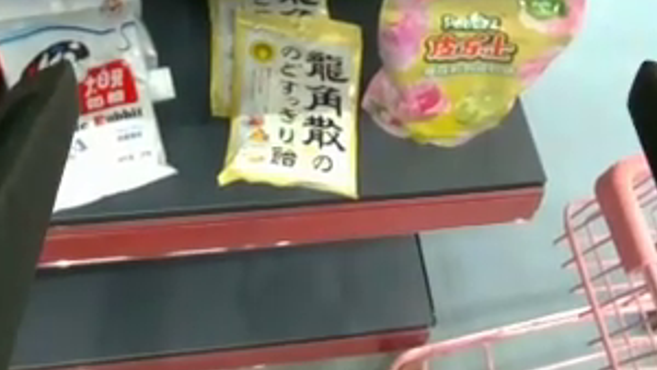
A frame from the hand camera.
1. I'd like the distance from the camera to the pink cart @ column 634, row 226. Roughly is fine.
Roughly 50 centimetres
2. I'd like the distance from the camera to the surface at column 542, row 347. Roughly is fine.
Roughly 118 centimetres
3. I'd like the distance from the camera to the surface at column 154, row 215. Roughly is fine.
Roughly 65 centimetres
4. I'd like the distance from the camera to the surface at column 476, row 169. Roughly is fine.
Roughly 74 centimetres
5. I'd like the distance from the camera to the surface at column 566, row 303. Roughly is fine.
Roughly 124 centimetres
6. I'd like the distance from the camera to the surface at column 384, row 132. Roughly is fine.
Roughly 73 centimetres
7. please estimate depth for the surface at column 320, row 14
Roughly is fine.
Roughly 75 centimetres
